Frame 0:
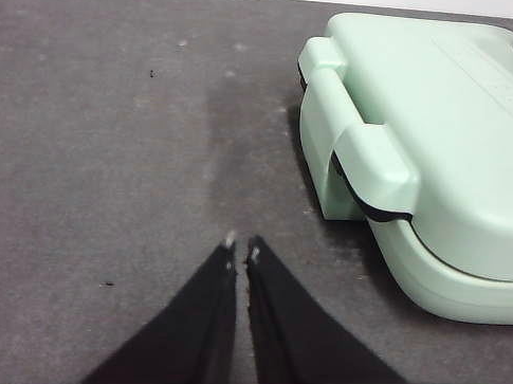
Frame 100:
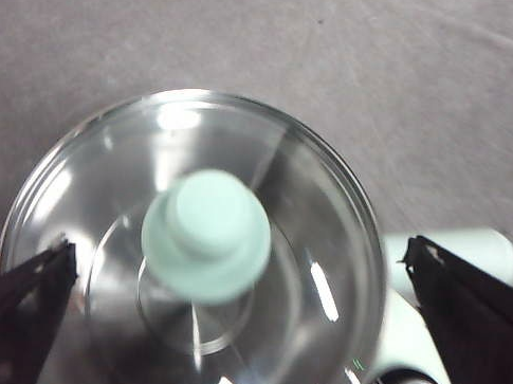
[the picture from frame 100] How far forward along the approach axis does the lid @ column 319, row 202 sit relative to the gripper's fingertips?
It's 10.0 centimetres.
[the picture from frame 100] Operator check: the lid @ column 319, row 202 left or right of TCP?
Should be right.
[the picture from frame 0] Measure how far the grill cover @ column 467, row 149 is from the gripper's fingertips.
15.8 centimetres away.
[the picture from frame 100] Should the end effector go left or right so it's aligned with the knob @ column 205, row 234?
Should be left.
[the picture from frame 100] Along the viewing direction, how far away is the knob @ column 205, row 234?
The knob @ column 205, row 234 sits about 16.5 centimetres away.
